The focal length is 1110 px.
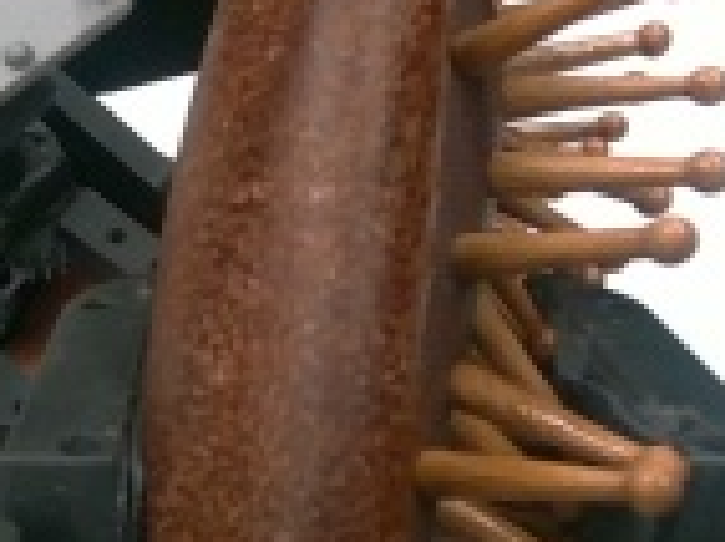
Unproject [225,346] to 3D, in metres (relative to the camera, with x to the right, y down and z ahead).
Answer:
(-0.009, 0.005, 0.067)

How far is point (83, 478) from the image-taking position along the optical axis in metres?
0.07

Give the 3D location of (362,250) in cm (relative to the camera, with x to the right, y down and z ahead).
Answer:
(0.0, -0.1, 6.7)

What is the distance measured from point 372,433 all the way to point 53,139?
0.16m

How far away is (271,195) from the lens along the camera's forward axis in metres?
0.07

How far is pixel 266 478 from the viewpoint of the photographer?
6.5cm

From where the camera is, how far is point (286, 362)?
0.07 m

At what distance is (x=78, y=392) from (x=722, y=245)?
0.33m

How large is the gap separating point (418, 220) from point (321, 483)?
1.7 centimetres

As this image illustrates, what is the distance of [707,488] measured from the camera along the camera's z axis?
0.08m

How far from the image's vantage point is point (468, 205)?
8.7cm

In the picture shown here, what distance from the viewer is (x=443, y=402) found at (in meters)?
0.08

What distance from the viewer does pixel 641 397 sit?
0.09m

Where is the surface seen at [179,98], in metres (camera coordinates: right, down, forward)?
(-0.078, -0.073, 0.466)

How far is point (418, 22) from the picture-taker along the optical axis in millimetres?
73
